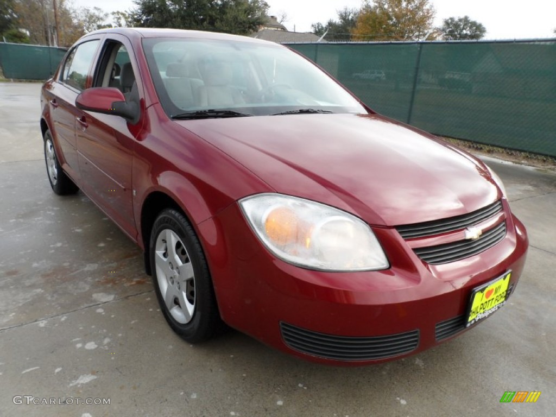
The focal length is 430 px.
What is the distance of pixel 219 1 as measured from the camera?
29.5 metres

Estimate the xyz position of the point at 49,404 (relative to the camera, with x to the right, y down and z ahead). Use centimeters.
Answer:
(-91, 78, 172)

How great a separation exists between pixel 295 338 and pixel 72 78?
3.20 meters

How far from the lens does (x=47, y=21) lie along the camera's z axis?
3575cm

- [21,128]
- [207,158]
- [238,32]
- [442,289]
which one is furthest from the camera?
[238,32]

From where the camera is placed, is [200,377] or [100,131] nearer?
[200,377]

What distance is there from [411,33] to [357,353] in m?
38.0

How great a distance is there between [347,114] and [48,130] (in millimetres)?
3116

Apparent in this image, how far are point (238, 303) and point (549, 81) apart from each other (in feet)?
20.4

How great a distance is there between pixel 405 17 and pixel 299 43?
28118 millimetres

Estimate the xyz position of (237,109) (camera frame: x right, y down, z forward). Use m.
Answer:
(-0.23, -0.54, 2.37)

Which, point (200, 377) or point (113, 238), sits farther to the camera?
point (113, 238)

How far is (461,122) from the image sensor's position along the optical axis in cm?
714

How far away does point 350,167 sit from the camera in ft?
5.91

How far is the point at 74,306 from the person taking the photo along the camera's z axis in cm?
239

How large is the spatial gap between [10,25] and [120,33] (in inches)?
1747

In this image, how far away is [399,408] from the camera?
177cm

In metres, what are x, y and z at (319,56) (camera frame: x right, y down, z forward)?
(0.93, -3.40, 9.64)

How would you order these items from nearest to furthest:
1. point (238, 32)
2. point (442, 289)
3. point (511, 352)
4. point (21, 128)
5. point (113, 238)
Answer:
point (442, 289) → point (511, 352) → point (113, 238) → point (21, 128) → point (238, 32)

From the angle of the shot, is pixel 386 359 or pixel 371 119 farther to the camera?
pixel 371 119

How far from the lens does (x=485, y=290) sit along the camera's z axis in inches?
66.9

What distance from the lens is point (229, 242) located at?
1656 mm

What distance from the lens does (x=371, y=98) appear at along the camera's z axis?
8.70m
